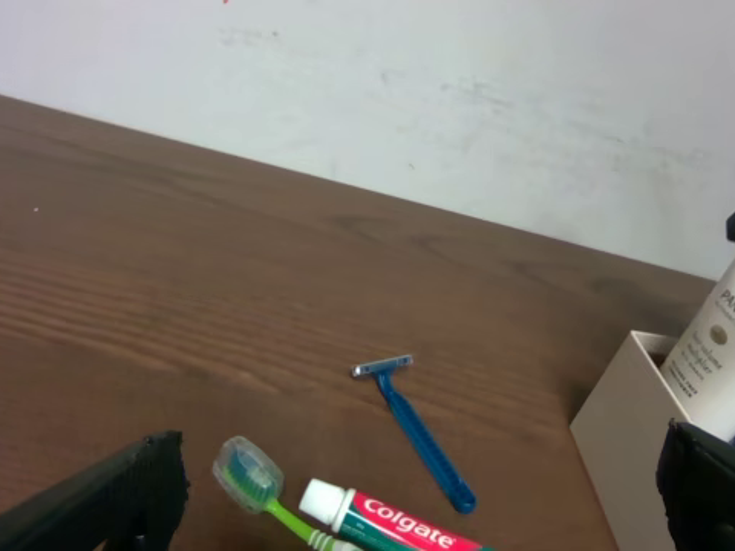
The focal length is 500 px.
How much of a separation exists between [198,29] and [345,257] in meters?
0.294

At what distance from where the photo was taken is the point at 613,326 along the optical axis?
1.560ft

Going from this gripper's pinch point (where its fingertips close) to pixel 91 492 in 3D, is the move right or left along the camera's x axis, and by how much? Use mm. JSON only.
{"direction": "left", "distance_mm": 48}

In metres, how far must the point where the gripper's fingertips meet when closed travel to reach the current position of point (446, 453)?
0.231

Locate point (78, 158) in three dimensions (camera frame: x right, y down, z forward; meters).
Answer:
(-0.288, -0.118, 0.524)

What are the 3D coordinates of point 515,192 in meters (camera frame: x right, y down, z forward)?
(0.181, -0.102, 0.594)

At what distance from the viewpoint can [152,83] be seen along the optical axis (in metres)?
0.573

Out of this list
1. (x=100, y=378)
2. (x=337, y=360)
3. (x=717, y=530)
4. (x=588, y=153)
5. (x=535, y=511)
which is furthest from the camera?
(x=588, y=153)

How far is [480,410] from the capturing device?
345 millimetres

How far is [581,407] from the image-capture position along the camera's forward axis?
13.20 inches

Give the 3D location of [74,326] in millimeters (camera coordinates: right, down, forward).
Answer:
(-188, 33, 336)

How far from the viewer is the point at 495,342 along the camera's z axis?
0.416 meters

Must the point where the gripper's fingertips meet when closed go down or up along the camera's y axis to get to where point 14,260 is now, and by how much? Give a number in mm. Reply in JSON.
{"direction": "up", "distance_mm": 44}

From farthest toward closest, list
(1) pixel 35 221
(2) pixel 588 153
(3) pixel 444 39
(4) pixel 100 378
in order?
(2) pixel 588 153 → (3) pixel 444 39 → (1) pixel 35 221 → (4) pixel 100 378

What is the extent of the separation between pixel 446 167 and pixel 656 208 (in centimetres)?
26.8

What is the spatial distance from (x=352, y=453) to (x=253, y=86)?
429 millimetres

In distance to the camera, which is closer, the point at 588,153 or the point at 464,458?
the point at 464,458

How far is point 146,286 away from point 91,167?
20.2cm

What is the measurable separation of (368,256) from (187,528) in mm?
294

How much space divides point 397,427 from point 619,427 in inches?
5.38

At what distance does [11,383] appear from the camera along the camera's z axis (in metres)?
0.291

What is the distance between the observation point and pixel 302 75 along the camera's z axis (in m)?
0.550

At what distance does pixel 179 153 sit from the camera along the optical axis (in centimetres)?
58.3

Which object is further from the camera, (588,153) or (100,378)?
(588,153)

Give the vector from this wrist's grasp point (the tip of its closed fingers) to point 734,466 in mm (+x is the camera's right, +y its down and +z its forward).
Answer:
(47, -5, -26)

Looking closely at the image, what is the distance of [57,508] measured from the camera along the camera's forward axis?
71 millimetres
